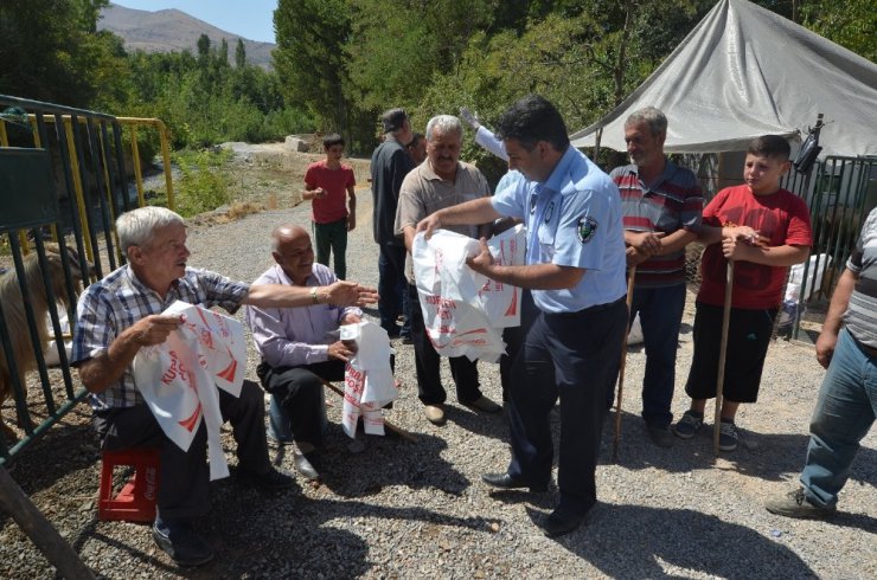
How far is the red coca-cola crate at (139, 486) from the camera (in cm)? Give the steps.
Edges: (128, 450), (128, 522)
True size ≈ 33.6 cm
Size in the image = 522 − 450 = 72 px
Focal length ≈ 580 px
Distance = focal length × true size / size in the image = 580 × 33.6 / 72 = 270.7 cm
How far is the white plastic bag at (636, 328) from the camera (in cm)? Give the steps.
Edges: (634, 316), (640, 344)
True size ≈ 26.7 cm
Size in the image = √((640 − 634)² + (344 − 316)²) = 29 px
Distance = focal length × true size / size in the image = 580 × 26.7 / 29 = 534.0 cm
